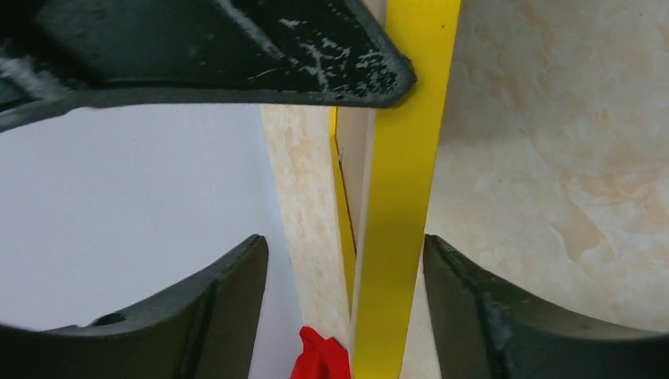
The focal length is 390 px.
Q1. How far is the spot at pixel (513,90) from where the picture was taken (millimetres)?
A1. About 279 mm from the camera.

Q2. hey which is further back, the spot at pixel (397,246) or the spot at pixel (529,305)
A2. The spot at pixel (397,246) is farther.

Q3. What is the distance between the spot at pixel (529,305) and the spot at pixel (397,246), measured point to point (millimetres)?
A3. Estimated: 54 mm.

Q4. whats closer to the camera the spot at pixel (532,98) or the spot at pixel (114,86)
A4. Closer: the spot at pixel (114,86)

